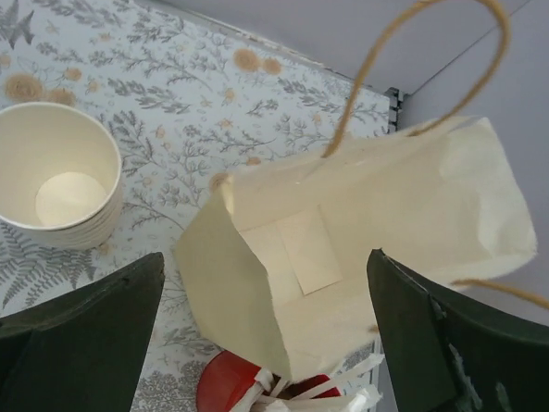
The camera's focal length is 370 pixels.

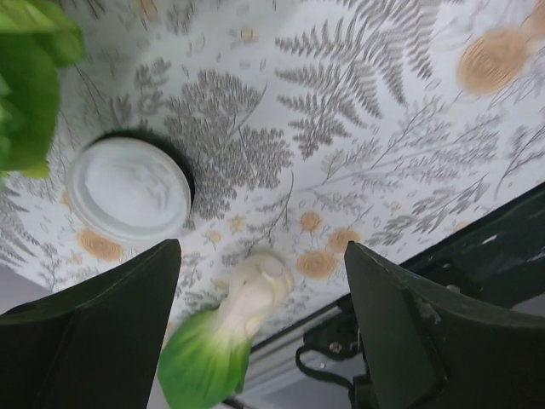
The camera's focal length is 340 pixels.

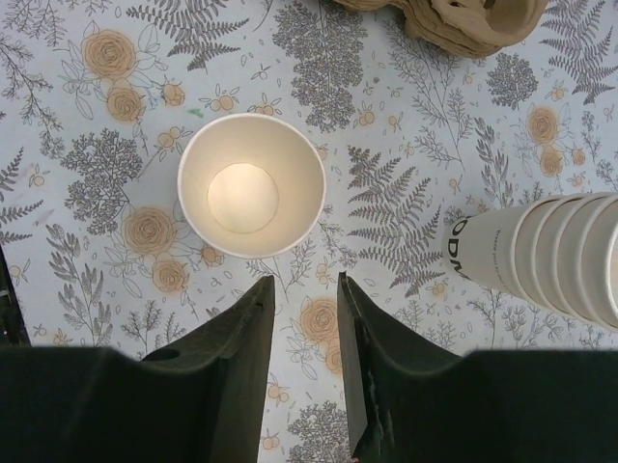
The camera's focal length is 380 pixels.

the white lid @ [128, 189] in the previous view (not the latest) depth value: 26.2 centimetres
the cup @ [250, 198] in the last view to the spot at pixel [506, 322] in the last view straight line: 29.6 centimetres
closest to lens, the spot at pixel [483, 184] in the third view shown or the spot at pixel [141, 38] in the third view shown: the spot at pixel [141, 38] in the third view shown
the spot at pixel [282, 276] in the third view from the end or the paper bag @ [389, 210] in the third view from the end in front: the paper bag @ [389, 210] in the third view from the end
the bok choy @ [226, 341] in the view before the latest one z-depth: 32.7 centimetres
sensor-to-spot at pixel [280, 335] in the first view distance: 18.2 centimetres
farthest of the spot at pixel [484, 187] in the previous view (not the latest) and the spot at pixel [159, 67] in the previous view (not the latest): the spot at pixel [484, 187] in the previous view (not the latest)
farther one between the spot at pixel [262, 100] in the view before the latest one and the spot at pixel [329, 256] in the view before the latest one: the spot at pixel [329, 256] in the view before the latest one
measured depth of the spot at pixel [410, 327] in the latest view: 37.4 centimetres
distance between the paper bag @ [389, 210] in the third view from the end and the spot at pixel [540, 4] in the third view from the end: 32.6 centimetres
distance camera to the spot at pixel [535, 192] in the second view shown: 27.0 centimetres
